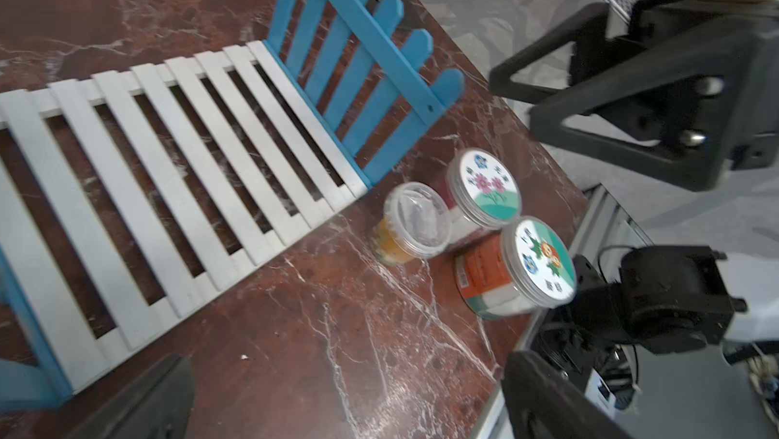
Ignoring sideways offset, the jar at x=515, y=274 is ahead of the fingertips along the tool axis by 17.8 cm.
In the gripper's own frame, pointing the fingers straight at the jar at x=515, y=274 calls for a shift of 16.0 cm right and 12.3 cm down.
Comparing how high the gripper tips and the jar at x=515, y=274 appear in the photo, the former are lower.
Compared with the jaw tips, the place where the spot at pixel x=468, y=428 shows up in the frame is lower.
